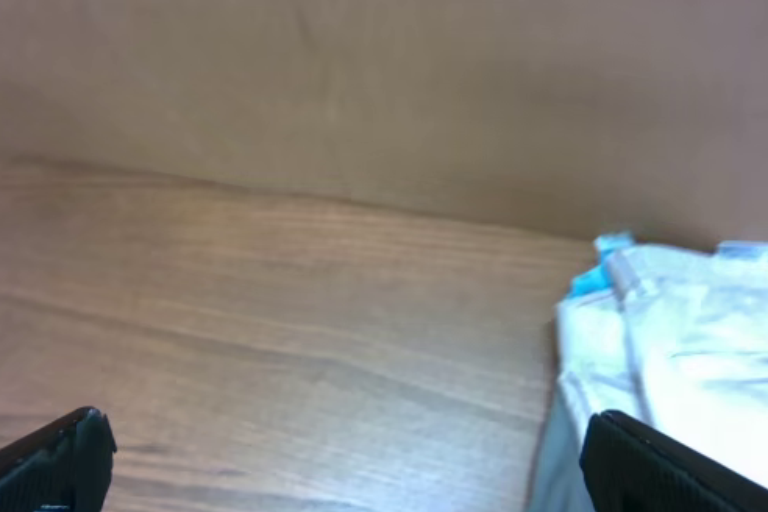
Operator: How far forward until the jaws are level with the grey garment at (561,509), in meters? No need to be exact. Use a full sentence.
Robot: In the gripper's forward direction, the gap from the tips to the grey garment at (561,509) measures 0.14 meters.
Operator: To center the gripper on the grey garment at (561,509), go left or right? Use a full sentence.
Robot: Horizontally, the grey garment at (561,509) is offset from the gripper to the right.
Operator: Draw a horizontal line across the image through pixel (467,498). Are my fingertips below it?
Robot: No.
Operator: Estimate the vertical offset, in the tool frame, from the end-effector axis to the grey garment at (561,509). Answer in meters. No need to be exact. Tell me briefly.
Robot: You'd move 0.20 meters down.
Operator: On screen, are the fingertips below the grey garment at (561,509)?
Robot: No.
